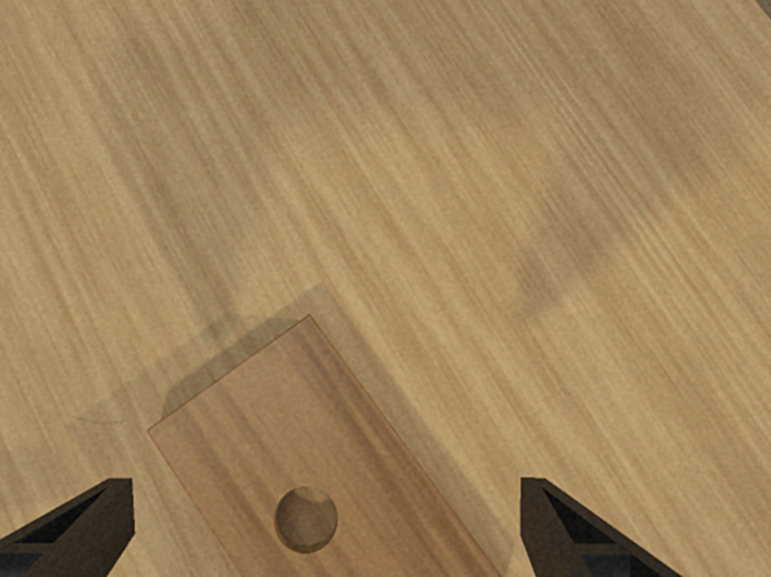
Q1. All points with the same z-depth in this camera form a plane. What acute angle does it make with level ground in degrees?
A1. 13 degrees.

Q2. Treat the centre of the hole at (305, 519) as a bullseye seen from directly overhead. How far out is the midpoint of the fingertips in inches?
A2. 0.3 inches.

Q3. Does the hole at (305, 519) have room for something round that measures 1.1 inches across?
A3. No.

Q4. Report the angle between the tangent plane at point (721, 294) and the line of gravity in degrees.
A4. 90 degrees.

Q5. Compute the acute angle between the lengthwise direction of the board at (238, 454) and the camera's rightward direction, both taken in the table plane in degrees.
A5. 53 degrees.

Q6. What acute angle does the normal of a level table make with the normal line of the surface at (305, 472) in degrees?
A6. 0 degrees.

